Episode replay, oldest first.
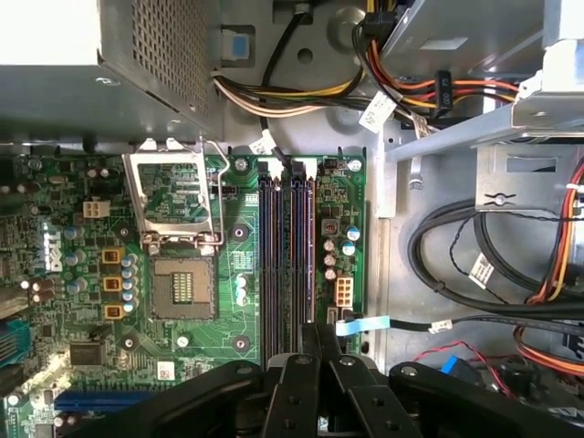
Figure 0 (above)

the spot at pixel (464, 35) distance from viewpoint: 0.157 m
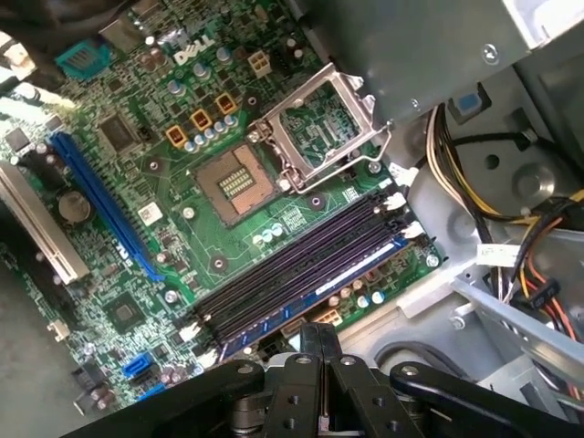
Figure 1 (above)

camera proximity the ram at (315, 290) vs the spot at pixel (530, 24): the spot at pixel (530, 24)
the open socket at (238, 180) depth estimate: 0.229 m
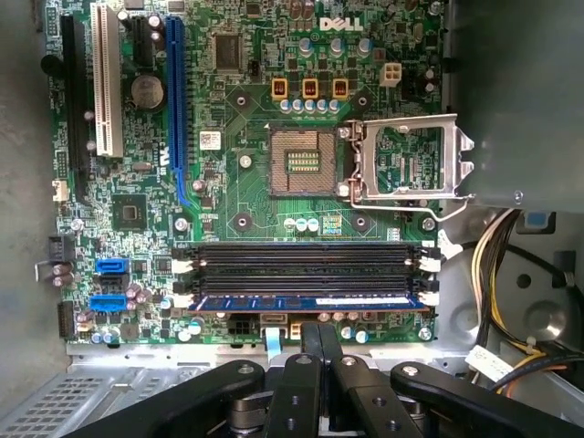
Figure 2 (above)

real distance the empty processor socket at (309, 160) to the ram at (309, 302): 0.086 m
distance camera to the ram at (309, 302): 0.209 m
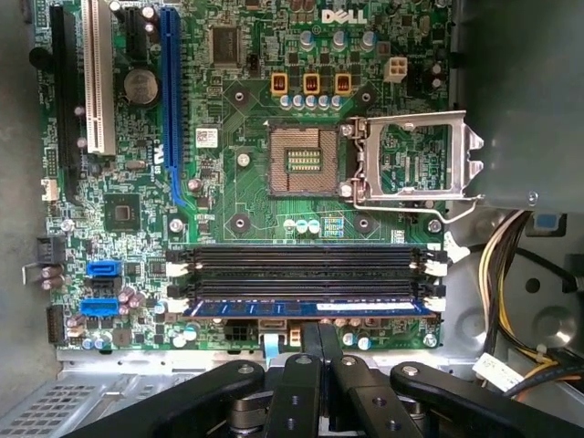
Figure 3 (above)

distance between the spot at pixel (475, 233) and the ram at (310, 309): 0.119 m
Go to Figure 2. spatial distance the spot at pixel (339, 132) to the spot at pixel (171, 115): 0.104 m
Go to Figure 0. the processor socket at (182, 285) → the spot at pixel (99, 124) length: 0.111 m
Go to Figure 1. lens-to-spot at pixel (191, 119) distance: 0.225 m
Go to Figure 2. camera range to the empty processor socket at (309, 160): 0.224 m
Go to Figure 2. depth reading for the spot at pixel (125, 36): 0.215 m
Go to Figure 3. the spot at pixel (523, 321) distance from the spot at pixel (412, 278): 0.088 m
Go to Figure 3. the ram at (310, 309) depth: 0.198 m
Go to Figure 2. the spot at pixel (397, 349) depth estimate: 0.244 m
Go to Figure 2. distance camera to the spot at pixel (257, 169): 0.225 m
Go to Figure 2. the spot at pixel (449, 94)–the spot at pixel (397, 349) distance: 0.171 m
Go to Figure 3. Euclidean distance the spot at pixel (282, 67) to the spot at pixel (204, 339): 0.172 m
